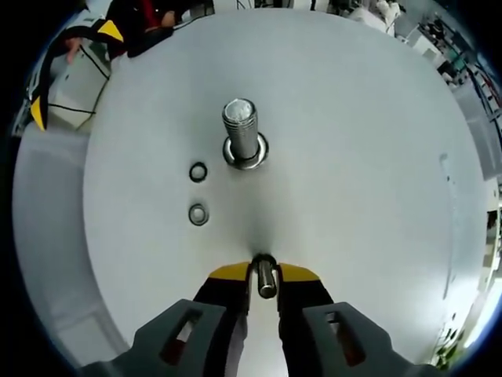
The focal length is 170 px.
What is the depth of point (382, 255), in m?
0.129
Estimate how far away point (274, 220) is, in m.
0.136
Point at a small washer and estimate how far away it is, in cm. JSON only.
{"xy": [198, 170], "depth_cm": 14.2}
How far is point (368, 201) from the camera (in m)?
0.137
